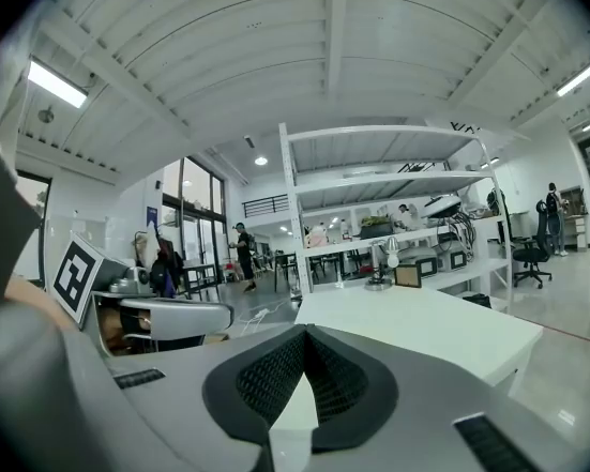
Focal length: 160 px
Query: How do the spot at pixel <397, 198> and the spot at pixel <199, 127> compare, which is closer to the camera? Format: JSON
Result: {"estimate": "spot at pixel <397, 198>"}
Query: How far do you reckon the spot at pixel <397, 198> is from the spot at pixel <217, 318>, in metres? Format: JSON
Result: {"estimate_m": 1.85}
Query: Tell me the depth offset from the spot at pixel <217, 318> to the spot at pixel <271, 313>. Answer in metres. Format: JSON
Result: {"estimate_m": 1.79}
